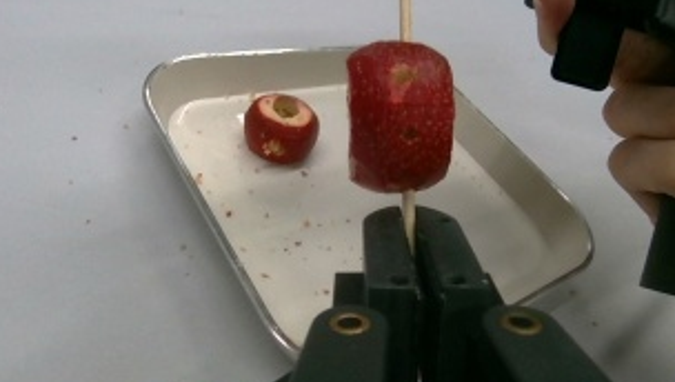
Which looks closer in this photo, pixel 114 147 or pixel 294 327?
pixel 294 327

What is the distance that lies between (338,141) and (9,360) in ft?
0.468

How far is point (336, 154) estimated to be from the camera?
21.0 centimetres

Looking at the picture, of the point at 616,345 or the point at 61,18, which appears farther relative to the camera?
the point at 61,18

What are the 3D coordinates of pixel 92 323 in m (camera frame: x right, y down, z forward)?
(-0.068, 0.037, 0.133)

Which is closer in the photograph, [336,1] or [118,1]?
[118,1]

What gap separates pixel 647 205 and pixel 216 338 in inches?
5.23

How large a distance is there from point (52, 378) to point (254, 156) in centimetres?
10.3

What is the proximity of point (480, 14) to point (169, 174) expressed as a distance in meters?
0.311

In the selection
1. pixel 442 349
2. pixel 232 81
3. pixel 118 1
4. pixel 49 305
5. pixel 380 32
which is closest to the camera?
pixel 442 349

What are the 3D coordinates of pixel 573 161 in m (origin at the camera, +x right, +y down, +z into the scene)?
(0.137, -0.017, 0.275)

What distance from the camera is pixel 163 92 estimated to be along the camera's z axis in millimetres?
191

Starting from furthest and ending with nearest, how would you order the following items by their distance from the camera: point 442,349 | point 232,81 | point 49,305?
point 232,81, point 49,305, point 442,349

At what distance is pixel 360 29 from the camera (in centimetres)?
30.7

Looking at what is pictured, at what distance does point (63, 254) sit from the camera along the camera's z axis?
0.477 ft

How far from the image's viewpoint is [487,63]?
333mm

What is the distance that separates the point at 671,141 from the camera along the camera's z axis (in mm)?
124

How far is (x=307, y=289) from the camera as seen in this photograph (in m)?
0.157

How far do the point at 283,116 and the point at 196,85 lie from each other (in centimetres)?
4.0

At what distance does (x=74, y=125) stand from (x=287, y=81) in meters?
0.093

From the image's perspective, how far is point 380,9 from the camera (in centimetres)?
33.8

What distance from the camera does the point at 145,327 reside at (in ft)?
0.448

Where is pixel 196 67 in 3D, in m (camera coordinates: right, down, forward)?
(-0.058, -0.050, 0.203)
